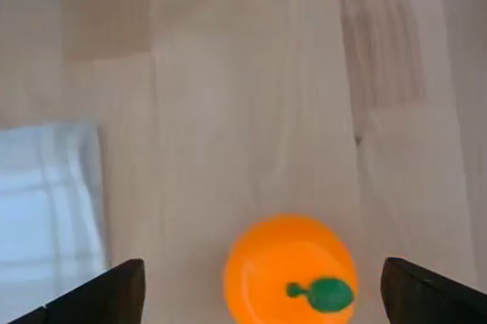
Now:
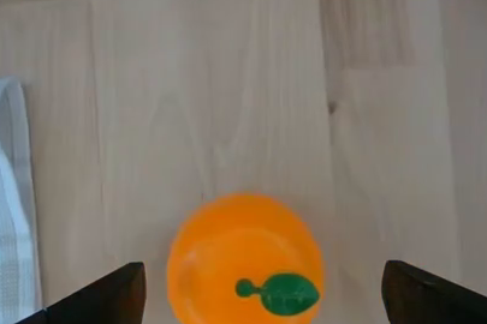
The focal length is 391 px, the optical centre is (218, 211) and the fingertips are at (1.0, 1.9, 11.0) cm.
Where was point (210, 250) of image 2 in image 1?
[263, 259]
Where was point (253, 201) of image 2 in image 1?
[295, 219]
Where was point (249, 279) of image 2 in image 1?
[297, 282]
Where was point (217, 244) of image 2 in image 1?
[268, 254]
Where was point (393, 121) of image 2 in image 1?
[413, 151]
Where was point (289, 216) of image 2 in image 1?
[326, 231]
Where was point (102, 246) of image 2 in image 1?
[163, 259]
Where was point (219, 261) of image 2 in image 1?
[271, 268]
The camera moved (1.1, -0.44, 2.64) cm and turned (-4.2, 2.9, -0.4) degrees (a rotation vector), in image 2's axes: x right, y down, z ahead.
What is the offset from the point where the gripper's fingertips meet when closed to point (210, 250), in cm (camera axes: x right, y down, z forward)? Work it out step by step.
Same point in image 1: (263, 259)
Lens distortion: small
Without the rotation = (263, 259) rotated by (4.2, -2.9, 0.4) degrees = (243, 230)
Parallax in x = 243 − 210 = 33 px
Pixels from centre = 243 − 218 = 25 px
Depth = (focal length × move right − pixels from centre × move ahead) ÷ parallax = (391 × 1.1 − 25 × 2.64) ÷ 33 = (430.1 − 66) ÷ 33 = 364.1 ÷ 33 = 11.0 cm
Right of the camera = (x − centre x) × depth ÷ focal length = (210 − 218) × 11.0 ÷ 391 = -0.2 cm
Down from the camera = (y − centre y) × depth ÷ focal length = (250 − 211) × 11.0 ÷ 391 = 1.1 cm
Offset = (right, down, depth) − fingertips = (-0.2, 1.1, 11.0) − (1.0, 1.9, 11.0) = (-1.2, -0.8, 0.0) cm
Between the fingers? yes
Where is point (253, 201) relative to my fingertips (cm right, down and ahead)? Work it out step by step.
Same point in image 1: (295, 219)
Lens distortion: small
Without the rotation = (295, 219) rotated by (4.2, -2.9, 0.4) degrees = (275, 191)
Parallax in x = 275 − 253 = 22 px
Pixels from centre = 275 − 218 = 57 px
Depth = (focal length × move right − pixels from centre × move ahead) ÷ parallax = (391 × 1.1 − 57 × 2.64) ÷ 22 = (430.1 − 150.48) ÷ 22 = 279.62 ÷ 22 = 12.7 cm
Right of the camera = (x − centre x) × depth ÷ focal length = (253 − 218) × 12.7 ÷ 391 = 1.1 cm
Down from the camera = (y − centre y) × depth ÷ focal length = (201 − 211) × 12.7 ÷ 391 = -0.3 cm
Offset = (right, down, depth) − fingertips = (1.1, -0.3, 12.7) − (1.0, 1.9, 11.0) = (0.1, -2.2, 1.7) cm
Between the fingers? no
